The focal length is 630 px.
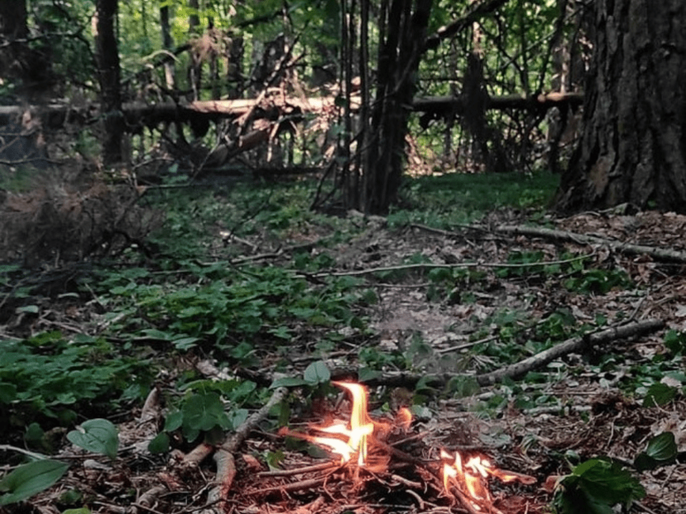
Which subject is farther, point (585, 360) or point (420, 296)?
point (420, 296)

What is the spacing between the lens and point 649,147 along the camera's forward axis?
516 cm

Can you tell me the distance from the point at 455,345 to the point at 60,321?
2.55 m

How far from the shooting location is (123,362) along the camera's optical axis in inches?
114

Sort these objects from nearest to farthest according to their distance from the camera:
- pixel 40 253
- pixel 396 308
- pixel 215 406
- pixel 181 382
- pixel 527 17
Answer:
pixel 215 406 < pixel 181 382 < pixel 396 308 < pixel 40 253 < pixel 527 17

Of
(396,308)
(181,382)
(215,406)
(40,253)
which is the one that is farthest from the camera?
(40,253)

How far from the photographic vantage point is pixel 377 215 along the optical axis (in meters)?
7.60

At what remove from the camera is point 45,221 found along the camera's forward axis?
5172 millimetres

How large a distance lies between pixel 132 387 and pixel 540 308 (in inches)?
99.8

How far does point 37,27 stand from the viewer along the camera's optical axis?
35.5ft

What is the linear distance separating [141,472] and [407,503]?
2.73ft

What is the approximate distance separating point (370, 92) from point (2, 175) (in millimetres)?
4996

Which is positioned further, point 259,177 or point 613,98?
point 259,177

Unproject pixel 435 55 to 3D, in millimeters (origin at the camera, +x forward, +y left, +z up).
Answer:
(10594, -1563, 3411)

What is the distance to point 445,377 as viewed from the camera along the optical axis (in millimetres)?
2850

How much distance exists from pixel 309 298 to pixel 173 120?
25.1 ft

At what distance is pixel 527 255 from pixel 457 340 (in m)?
1.54

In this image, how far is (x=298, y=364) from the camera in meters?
3.26

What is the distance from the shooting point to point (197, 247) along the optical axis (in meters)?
6.24

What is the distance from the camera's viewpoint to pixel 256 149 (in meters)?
11.4

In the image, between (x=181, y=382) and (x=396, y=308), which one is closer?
(x=181, y=382)

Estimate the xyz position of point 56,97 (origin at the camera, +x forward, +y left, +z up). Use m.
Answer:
(10.50, 4.81, 2.68)

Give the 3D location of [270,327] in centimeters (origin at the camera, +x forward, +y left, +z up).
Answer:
(385, 45, -44)
